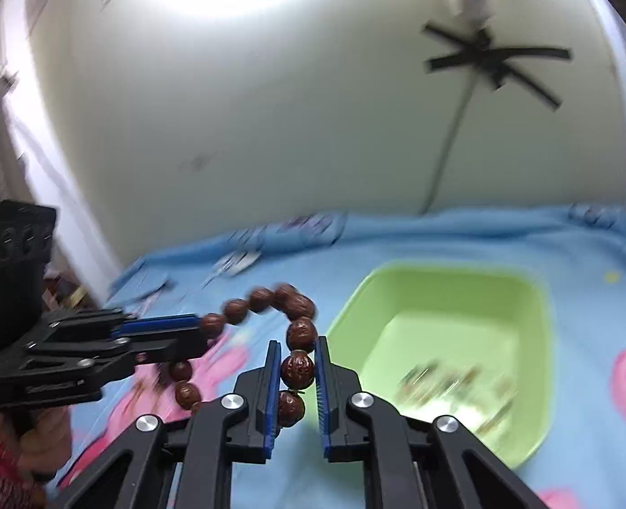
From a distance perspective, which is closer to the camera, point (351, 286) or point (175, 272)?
point (351, 286)

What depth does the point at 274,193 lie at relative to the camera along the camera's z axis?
0.44 m

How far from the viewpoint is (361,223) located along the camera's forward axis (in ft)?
1.24

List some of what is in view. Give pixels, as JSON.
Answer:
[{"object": "bracelet", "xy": [262, 300]}]

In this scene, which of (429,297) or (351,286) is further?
(351,286)

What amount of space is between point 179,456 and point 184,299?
1.398ft

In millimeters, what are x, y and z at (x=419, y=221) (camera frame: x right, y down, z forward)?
(138, -44, 341)

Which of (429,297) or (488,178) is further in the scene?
(488,178)

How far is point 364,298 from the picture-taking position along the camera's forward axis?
9.19 inches

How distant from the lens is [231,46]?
1.047 ft

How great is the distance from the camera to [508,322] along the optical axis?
0.623 ft

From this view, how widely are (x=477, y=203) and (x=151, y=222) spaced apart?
662 millimetres

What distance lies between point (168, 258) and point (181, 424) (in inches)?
23.98

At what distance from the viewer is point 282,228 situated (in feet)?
1.45

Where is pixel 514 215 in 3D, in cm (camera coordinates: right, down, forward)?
(25.7, -5.5, 28.3)

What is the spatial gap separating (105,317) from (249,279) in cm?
30.2

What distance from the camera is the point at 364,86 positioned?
1.017ft

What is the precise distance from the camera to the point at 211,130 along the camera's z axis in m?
0.41
